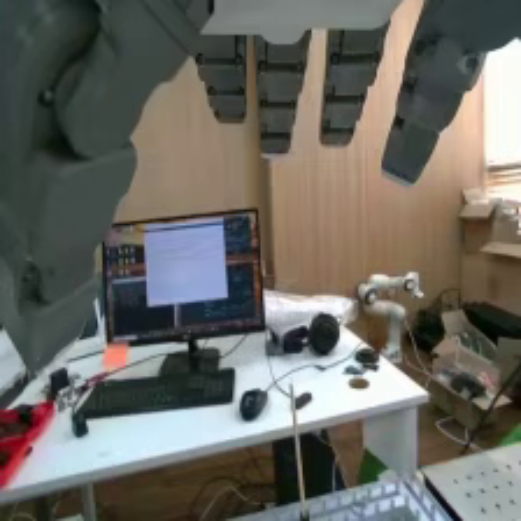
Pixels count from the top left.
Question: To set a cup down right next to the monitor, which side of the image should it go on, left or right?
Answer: Left

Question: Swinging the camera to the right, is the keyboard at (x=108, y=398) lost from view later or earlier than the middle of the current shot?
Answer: Earlier

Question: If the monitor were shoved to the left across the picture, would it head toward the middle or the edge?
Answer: The edge

